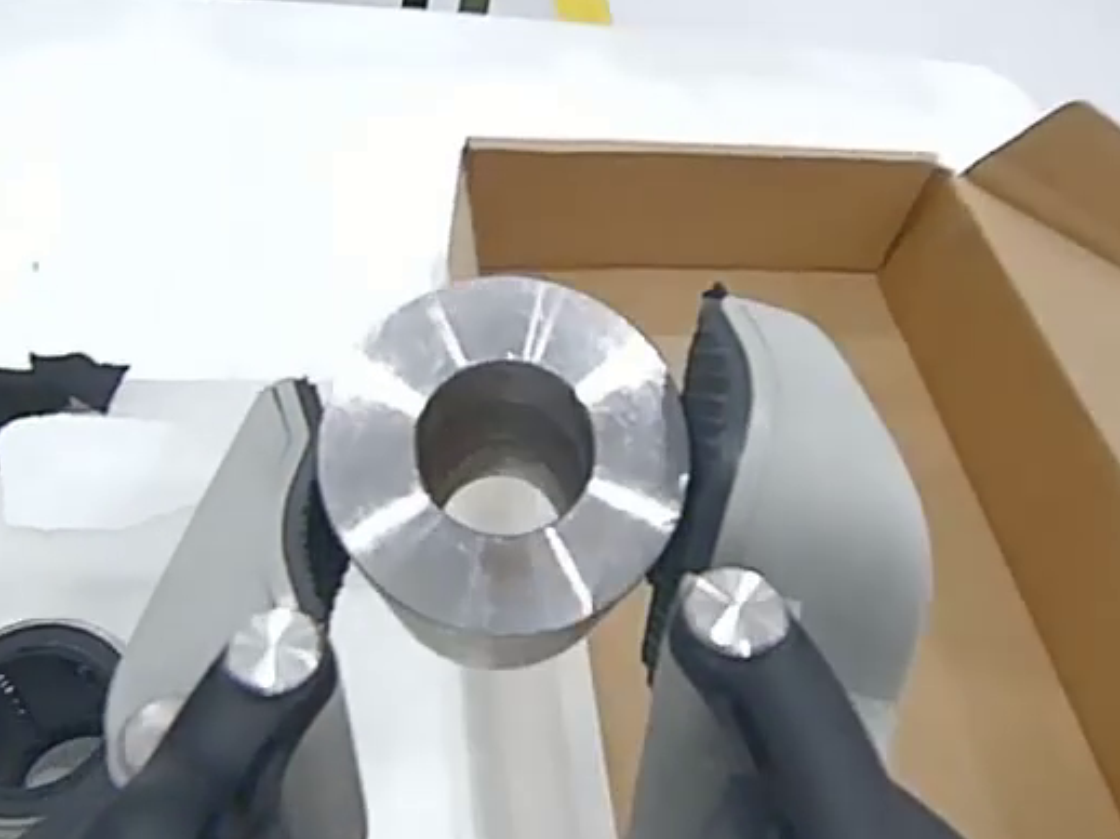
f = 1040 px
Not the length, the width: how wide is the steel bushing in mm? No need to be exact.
About 40 mm.

